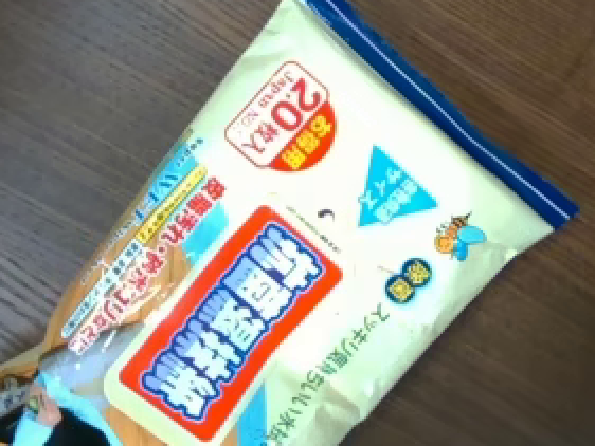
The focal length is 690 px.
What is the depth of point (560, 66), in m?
0.274
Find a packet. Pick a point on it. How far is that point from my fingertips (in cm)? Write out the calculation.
Where the fingertips would meet: pixel (307, 445), depth ≈ 9.5 cm
Packet: pixel (329, 214), depth ≈ 25.5 cm
Ahead = object depth - fingertip depth = 25.5 - 9.5 = 16.0 cm
Right of the fingertips ≈ 0.6 cm
Down from the fingertips ≈ -2.9 cm
Distance = sqrt(ahead^2 + right^2 + down^2) = sqrt(16.0^2 + 0.6^2 + (-2.9)^2) = 16.3 cm
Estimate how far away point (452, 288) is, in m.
0.260
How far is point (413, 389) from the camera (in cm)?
29.1
